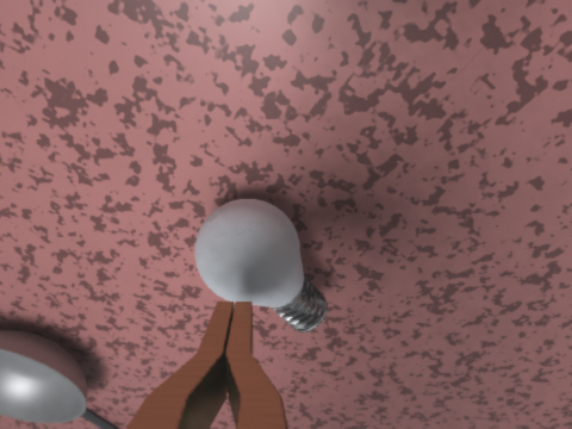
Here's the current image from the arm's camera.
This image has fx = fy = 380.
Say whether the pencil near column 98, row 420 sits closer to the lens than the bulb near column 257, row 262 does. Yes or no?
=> No.
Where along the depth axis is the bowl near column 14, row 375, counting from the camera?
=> Around 322 millimetres.
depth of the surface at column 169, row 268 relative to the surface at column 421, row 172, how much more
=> Around 54 millimetres.
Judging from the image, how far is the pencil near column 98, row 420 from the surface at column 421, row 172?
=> Around 385 millimetres.
